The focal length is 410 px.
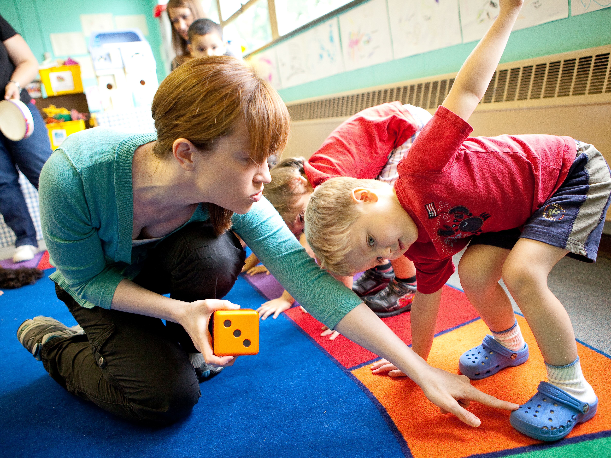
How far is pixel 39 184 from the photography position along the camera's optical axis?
2.26ft

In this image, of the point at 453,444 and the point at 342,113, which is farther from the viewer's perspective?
the point at 342,113

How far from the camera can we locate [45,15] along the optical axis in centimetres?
417

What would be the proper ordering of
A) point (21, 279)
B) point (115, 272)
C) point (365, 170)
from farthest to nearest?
1. point (21, 279)
2. point (365, 170)
3. point (115, 272)

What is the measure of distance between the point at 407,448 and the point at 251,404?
1.01 feet

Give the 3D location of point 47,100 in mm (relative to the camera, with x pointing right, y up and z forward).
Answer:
(-1551, 774, 2503)

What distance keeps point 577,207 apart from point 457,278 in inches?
25.2

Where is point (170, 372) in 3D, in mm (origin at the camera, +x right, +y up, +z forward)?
(-249, -263, 765)

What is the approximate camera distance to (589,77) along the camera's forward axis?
115cm

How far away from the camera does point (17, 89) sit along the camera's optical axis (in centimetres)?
185

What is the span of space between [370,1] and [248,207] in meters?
1.64

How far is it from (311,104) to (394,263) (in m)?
1.58

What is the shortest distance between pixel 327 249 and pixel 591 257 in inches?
16.5

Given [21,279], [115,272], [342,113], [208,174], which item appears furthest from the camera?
[342,113]

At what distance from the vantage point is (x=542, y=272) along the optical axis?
639mm

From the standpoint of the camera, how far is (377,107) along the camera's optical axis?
3.91ft

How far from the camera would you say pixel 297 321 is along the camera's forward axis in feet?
3.73

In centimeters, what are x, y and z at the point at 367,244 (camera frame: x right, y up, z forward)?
(11, -3, 71)

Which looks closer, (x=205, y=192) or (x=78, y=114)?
(x=205, y=192)

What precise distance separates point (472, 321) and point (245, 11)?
3.00 meters

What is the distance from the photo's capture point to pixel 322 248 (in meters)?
0.74

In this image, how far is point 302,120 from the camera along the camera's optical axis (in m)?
2.57

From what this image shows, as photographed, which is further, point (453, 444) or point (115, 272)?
point (115, 272)
